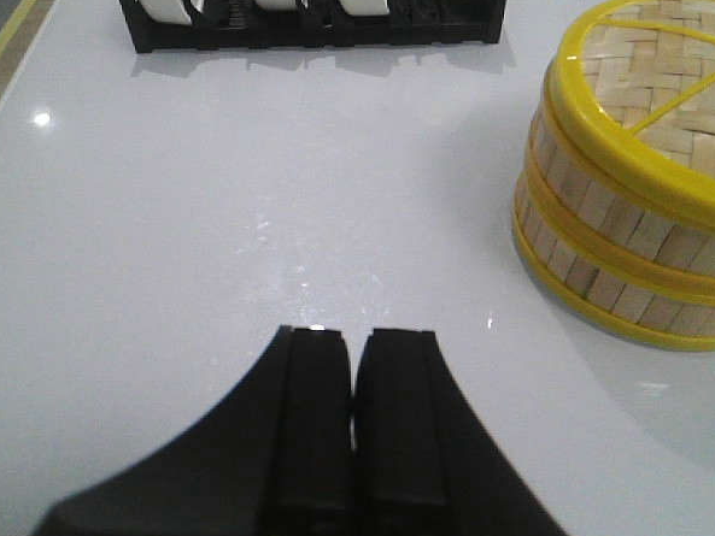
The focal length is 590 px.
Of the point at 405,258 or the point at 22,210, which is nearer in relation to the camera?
the point at 405,258

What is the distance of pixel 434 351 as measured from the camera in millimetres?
110

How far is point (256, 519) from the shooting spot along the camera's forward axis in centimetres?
6.6

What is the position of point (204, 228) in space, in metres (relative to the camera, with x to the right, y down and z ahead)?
(-0.124, -0.032, 0.479)

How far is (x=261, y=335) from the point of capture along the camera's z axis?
420mm

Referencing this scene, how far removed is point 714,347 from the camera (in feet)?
1.33

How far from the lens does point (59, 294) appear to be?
447mm

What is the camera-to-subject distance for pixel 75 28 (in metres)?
0.68

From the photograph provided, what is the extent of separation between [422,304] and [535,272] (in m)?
0.09

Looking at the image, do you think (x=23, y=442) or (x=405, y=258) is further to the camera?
(x=405, y=258)

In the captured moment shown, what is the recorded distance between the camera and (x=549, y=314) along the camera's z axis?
43.0 centimetres

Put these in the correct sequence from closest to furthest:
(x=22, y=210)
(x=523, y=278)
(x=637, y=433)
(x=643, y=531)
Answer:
(x=643, y=531) → (x=637, y=433) → (x=523, y=278) → (x=22, y=210)

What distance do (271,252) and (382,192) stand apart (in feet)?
0.37

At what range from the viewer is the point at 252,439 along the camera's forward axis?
80mm

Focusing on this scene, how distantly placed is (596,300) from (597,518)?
138mm

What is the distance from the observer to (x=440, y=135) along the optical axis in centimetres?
55.1

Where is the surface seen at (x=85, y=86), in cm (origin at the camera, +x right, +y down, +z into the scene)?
(-28.3, -18.9, 60.8)

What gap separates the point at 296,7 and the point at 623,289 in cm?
45.0

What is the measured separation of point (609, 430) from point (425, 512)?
13.63 inches

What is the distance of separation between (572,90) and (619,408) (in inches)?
8.01

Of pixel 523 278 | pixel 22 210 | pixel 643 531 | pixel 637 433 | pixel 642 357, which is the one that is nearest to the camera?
pixel 643 531

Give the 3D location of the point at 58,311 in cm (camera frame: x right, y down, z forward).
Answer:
(-21.9, 3.2, 43.8)

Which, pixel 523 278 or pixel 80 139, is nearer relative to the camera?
pixel 523 278
